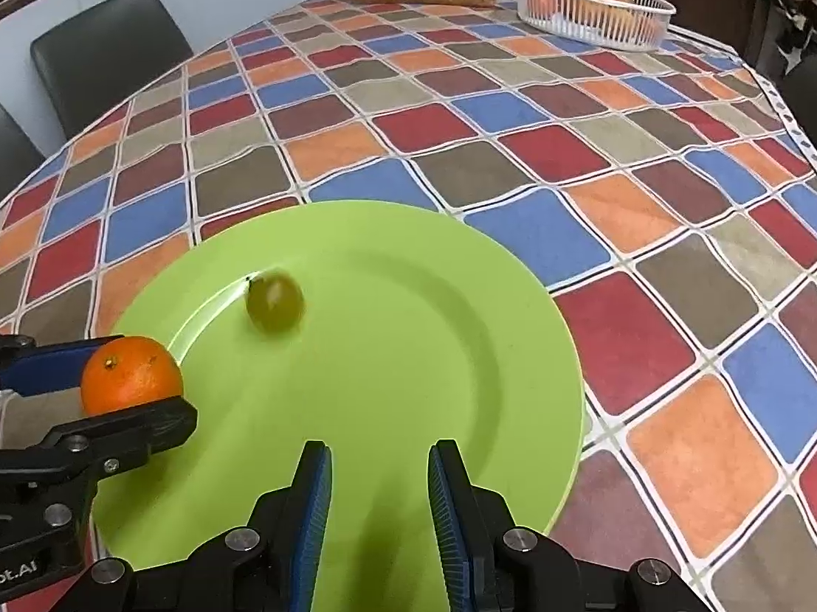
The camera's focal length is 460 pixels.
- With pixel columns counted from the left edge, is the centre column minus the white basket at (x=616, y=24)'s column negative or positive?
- Negative.
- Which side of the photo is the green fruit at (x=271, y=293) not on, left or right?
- Right.
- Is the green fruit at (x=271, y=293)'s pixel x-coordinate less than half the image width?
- Yes.
